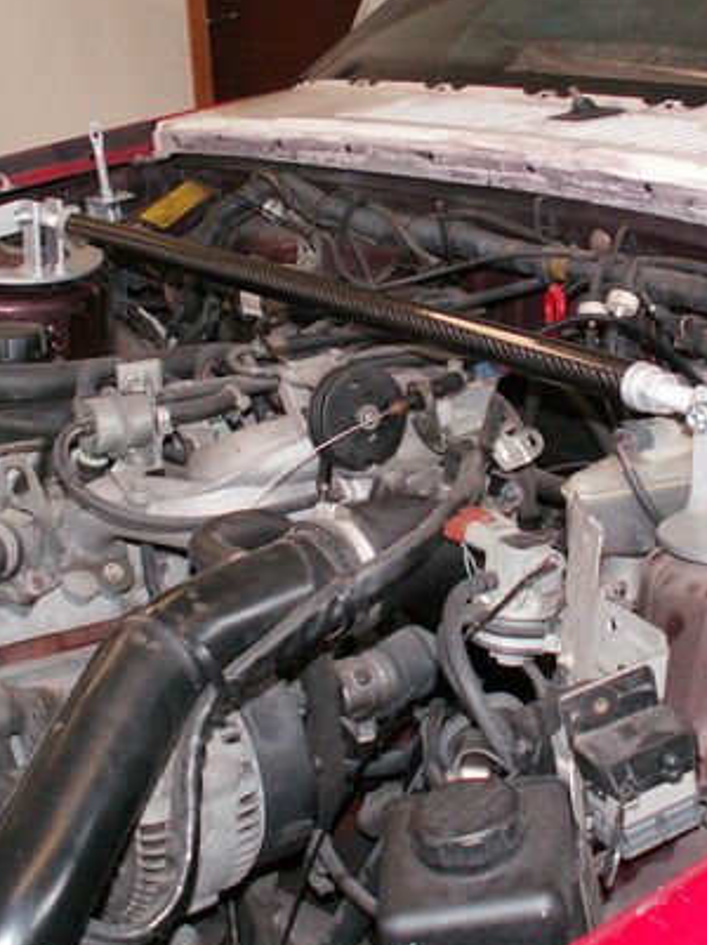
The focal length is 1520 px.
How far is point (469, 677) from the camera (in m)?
0.852
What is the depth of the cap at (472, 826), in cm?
78.0
